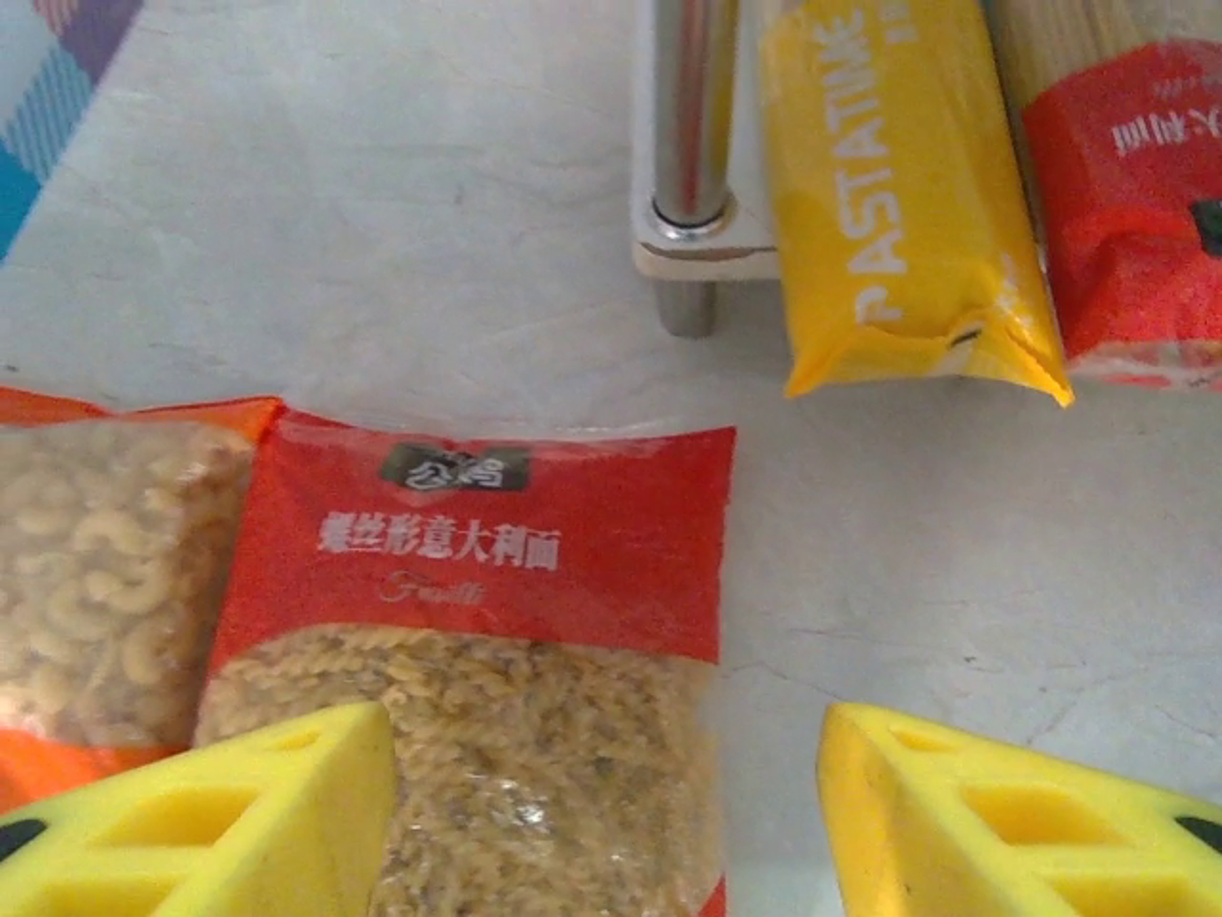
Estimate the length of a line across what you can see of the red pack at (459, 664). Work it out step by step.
Actual span ≈ 15.4 cm
Endpoints: (212, 660), (712, 670)
Apparent span = √((712 − 212)² + (670 − 660)²) = 500 px
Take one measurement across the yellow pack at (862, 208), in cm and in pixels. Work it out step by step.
Actual span ≈ 7.1 cm
Endpoints: (776, 216), (1021, 195)
Apparent span = √((1021 − 776)² + (216 − 195)²) = 246 px
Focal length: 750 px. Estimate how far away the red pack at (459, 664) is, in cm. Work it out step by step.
Depth = focal length × actual span / apparent span = 750 × 15.4 / 500 = 23.1 cm
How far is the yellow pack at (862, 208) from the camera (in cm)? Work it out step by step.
Depth = focal length × actual span / apparent span = 750 × 7.1 / 246 = 21.6 cm
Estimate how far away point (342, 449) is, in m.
0.25
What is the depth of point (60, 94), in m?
0.46
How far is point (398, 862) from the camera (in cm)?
20.9
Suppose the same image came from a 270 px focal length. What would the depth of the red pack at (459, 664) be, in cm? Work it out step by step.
Depth = focal length × actual span / apparent span = 270 × 15.4 / 500 = 8.3 cm
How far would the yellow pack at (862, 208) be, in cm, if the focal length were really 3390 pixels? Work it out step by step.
Depth = focal length × actual span / apparent span = 3390 × 7.1 / 246 = 97.8 cm
